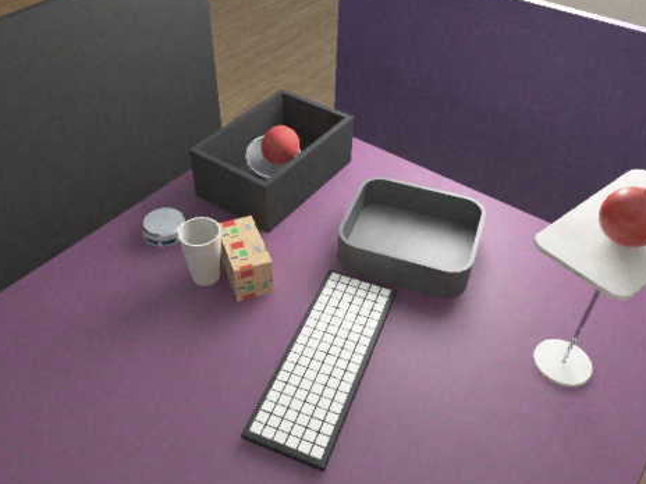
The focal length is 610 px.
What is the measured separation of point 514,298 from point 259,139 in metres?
0.600

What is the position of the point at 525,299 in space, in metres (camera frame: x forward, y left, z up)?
(1.102, -0.360, -0.103)

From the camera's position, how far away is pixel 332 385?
94.3 cm

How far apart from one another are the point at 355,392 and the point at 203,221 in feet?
1.303

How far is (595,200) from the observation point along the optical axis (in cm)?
82.6

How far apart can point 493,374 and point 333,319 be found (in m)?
0.271

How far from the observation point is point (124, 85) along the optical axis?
1.427 metres

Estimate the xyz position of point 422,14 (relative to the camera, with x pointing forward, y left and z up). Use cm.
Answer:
(141.9, -23.3, 53.5)

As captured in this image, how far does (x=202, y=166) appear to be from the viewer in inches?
47.60

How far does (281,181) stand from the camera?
1164mm

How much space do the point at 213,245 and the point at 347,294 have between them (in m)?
0.250

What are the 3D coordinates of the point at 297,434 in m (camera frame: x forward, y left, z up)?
(0.883, 0.038, -0.278)

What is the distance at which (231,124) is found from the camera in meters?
1.272

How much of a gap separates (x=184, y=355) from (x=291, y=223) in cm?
36.6

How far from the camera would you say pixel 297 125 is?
1403 millimetres

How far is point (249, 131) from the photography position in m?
1.330

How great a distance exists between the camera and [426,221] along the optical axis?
1240mm
